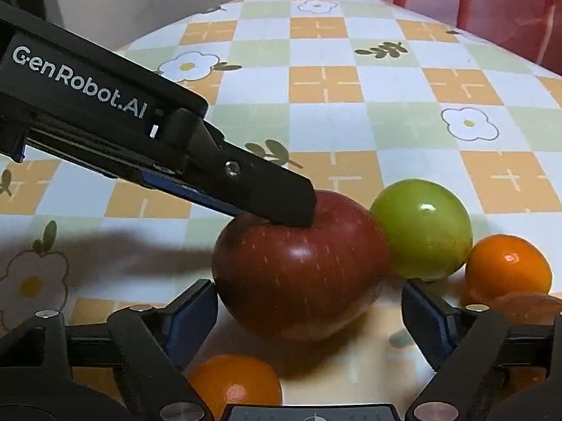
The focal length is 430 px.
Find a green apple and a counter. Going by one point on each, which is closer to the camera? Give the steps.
Green apple: pixel (423, 227), depth ≈ 17.4 cm
Counter: pixel (445, 94), depth ≈ 31.5 cm
Compare the depths: 17.4 < 31.5
Closer: green apple
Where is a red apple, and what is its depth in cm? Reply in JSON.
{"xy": [302, 264], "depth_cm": 12.5}
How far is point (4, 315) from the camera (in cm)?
18.6
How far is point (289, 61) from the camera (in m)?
0.357
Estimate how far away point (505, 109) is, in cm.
30.2
